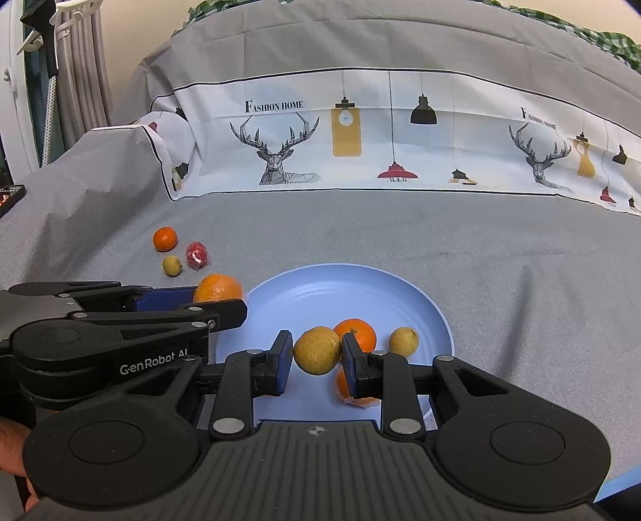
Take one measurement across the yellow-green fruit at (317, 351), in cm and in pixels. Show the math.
True size ≈ 2.3 cm
Edge pixels: (302, 369), (334, 332)
Size in the image = √((334 - 302)² + (369 - 332)²) = 49 px
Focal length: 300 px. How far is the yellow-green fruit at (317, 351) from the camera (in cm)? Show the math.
Distance = focal length × true size / size in the image = 300 × 2.3 / 49 = 14.1 cm
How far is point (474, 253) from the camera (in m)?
0.362
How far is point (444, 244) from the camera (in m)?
0.382
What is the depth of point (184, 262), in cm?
38.3
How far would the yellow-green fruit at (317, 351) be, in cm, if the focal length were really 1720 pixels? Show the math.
Distance = focal length × true size / size in the image = 1720 × 2.3 / 49 = 80.7 cm
